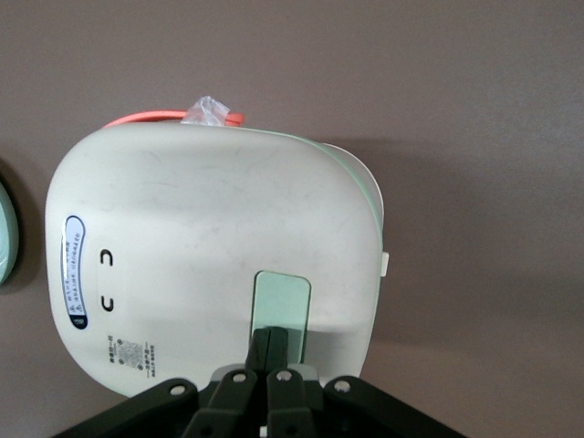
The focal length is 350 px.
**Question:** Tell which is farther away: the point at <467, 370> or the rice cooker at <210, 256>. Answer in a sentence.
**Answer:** The point at <467, 370> is more distant.

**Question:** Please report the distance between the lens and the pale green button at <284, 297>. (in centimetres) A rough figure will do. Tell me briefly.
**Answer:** About 15 centimeters from the camera.

